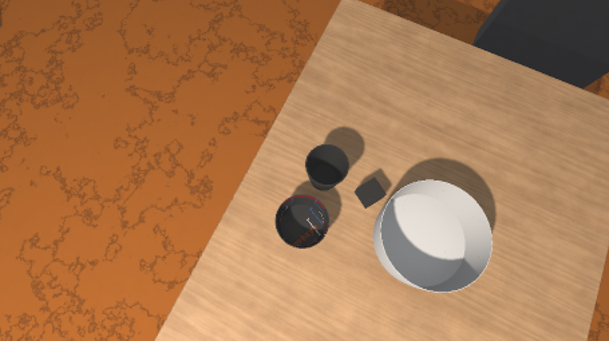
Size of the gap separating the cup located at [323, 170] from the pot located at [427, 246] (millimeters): 97 mm
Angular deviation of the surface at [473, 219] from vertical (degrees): 4°
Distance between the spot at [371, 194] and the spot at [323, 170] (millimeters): 127 mm
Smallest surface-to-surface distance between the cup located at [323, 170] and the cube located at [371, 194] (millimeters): 39 mm
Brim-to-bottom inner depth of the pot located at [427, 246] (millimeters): 99 mm
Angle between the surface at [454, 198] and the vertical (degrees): 4°
